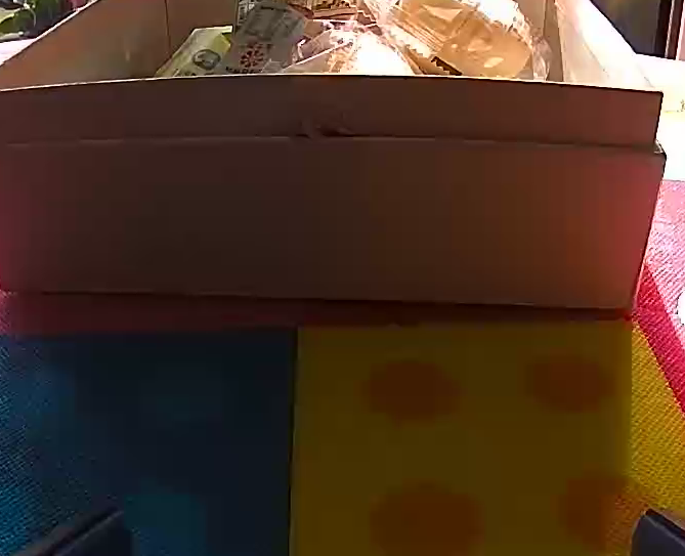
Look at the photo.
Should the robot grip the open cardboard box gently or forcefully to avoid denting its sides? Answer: Gently
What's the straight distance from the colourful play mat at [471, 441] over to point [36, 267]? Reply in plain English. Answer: The distance from the colourful play mat at [471, 441] to point [36, 267] is 0.143 m.
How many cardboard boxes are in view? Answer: Just one
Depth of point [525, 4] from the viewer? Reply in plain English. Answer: Seen from the camera, point [525, 4] lies at a depth of 0.334 m.
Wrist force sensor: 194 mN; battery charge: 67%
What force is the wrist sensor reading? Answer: The wrist force sensor is reading 194 mN.
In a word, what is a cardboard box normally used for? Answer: Storage
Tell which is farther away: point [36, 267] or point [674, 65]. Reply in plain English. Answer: As for point [36, 267] and point [674, 65], the farther away is point [674, 65].
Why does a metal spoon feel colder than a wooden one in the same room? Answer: Metal conducts heat away from your hand faster than wood does.
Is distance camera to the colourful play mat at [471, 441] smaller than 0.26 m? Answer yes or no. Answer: yes
